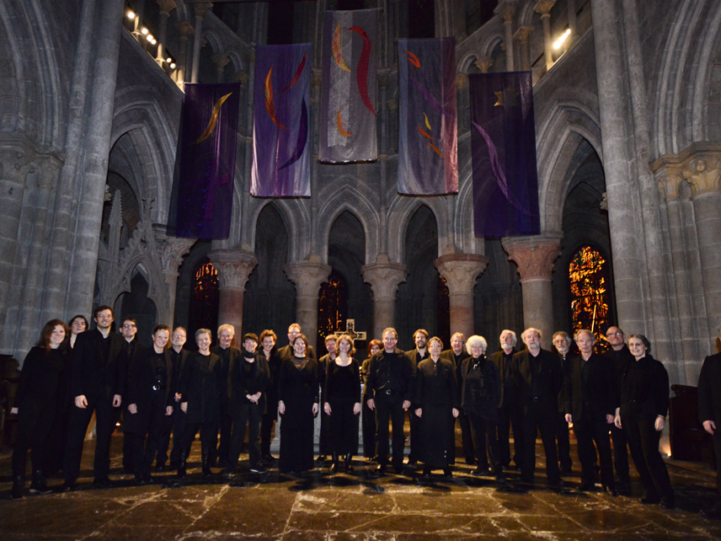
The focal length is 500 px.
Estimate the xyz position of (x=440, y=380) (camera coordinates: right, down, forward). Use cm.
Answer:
(86, 117, 536)

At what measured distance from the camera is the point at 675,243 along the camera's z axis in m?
7.26

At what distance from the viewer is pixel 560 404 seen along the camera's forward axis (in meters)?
4.90

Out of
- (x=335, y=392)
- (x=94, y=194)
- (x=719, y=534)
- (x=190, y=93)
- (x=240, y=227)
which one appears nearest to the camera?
(x=719, y=534)

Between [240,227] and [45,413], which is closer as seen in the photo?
[45,413]

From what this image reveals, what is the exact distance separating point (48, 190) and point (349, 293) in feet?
41.4

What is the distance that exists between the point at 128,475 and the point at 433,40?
11160 millimetres

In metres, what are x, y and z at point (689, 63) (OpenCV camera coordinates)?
(4.93, -3.10, 7.43)

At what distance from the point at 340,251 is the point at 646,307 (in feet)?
44.1

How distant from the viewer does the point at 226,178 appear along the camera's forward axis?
36.3ft

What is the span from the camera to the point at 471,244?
1353cm

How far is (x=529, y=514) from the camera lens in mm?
3818

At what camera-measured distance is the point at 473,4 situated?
49.7 ft

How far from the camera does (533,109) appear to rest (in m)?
11.0

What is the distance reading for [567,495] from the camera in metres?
4.38

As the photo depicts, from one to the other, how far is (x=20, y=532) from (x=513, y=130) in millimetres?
10214

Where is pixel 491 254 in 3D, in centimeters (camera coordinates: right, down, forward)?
(459, -57, 1754)

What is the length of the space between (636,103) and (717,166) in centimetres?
156

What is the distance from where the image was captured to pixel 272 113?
12.0m

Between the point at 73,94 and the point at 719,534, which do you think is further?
the point at 73,94

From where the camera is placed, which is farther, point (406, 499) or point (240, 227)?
point (240, 227)

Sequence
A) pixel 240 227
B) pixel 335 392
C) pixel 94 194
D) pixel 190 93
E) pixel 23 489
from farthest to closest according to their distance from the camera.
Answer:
pixel 240 227 > pixel 190 93 > pixel 94 194 > pixel 335 392 > pixel 23 489

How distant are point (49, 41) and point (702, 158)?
32.7 feet
